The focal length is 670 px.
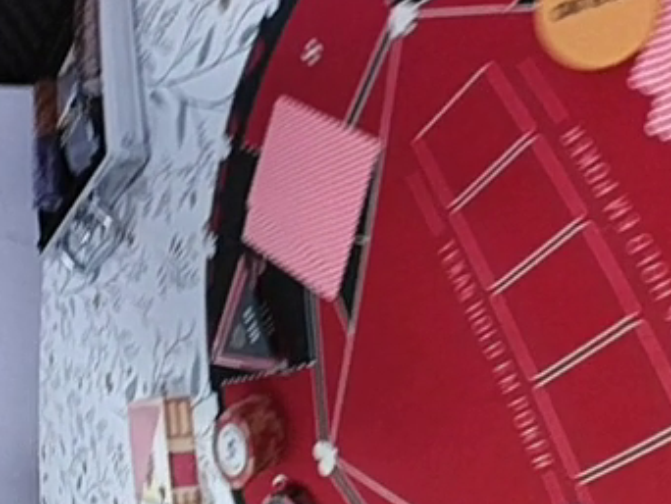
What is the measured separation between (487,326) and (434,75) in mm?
103

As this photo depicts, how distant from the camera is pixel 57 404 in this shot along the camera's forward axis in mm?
651

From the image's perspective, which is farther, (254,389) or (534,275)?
(254,389)

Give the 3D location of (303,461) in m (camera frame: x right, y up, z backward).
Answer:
(-0.015, -0.104, -0.321)

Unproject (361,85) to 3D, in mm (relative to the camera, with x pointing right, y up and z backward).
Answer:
(12, 76, -300)

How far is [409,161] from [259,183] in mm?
112

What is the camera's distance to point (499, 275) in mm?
237

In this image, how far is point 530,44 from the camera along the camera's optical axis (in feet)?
0.748

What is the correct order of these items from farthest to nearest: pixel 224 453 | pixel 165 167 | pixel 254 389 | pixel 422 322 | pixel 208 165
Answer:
pixel 165 167 → pixel 208 165 → pixel 254 389 → pixel 224 453 → pixel 422 322

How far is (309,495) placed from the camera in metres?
0.316

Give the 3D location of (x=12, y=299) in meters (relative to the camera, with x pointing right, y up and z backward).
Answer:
(-0.393, -0.059, -0.752)

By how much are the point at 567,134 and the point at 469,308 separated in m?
0.074

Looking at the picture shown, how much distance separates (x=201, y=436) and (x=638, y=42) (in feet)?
1.099

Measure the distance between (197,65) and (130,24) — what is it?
0.138 metres

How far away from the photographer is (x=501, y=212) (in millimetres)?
237

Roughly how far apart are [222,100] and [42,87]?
13.14 inches

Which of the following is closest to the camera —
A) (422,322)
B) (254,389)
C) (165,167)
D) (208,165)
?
(422,322)

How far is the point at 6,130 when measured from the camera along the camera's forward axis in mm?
730

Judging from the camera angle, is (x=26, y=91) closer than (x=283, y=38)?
No

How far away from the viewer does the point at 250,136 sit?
14.56 inches

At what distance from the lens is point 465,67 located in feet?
0.826

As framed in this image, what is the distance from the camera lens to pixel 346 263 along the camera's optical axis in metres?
0.303

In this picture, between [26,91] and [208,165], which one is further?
[26,91]
